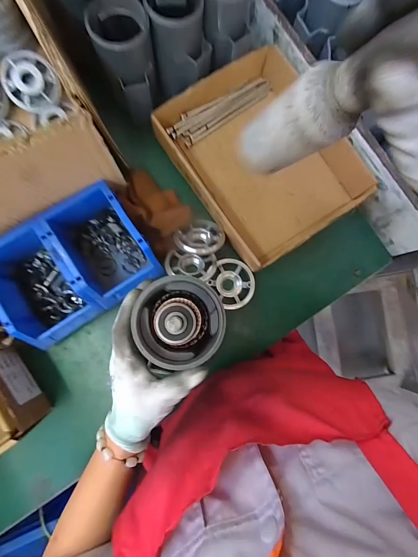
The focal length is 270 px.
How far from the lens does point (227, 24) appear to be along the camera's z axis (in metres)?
0.409

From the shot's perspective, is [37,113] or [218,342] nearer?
[218,342]

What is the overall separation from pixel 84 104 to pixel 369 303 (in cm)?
127.9

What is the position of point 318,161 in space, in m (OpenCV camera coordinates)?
(0.192, -0.206, 0.473)

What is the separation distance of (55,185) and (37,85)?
0.199 m

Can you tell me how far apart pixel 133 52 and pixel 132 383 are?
429 millimetres

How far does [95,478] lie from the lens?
281 mm

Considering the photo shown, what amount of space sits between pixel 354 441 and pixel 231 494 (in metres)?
0.107

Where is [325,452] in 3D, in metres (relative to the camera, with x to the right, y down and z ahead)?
(0.092, 0.136, 0.212)

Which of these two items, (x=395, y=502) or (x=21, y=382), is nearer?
(x=395, y=502)

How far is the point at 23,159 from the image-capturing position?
0.285m

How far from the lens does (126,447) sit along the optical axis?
27.5cm

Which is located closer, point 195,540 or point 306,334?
point 195,540

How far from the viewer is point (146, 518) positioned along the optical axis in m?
0.232

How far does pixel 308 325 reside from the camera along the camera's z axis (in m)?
1.055

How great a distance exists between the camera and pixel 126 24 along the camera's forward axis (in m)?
0.406

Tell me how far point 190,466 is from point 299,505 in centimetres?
10.1

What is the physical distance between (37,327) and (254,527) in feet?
1.218

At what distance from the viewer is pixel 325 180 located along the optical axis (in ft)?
1.564

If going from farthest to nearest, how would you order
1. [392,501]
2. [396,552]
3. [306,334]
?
[306,334] > [392,501] > [396,552]

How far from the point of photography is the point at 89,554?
25.5 centimetres

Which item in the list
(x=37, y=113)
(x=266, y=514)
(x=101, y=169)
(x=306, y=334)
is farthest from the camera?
(x=306, y=334)

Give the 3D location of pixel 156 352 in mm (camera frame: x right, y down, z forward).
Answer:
(-47, 67, 243)
